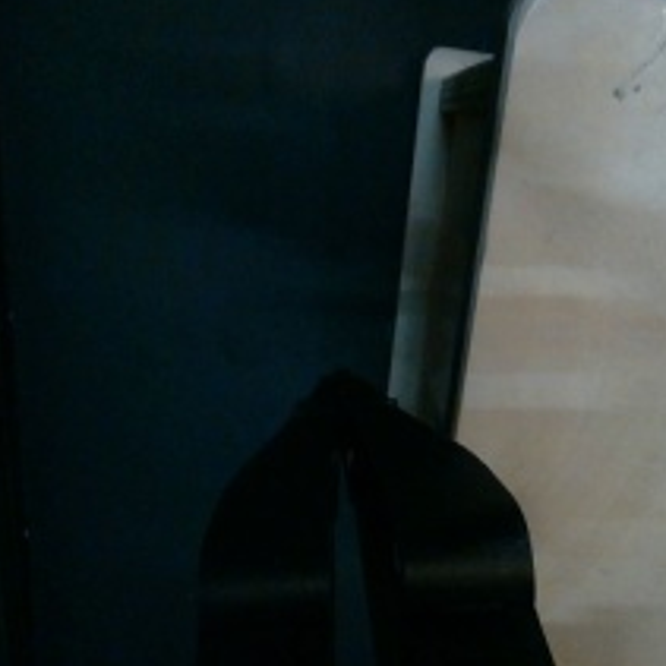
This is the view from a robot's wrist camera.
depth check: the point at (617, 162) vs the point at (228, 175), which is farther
point at (228, 175)
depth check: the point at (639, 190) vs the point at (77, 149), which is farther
point at (77, 149)
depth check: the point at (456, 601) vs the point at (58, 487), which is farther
point at (58, 487)
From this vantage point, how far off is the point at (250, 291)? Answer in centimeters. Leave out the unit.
23.8
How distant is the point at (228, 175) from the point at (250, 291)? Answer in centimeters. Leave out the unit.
4.2
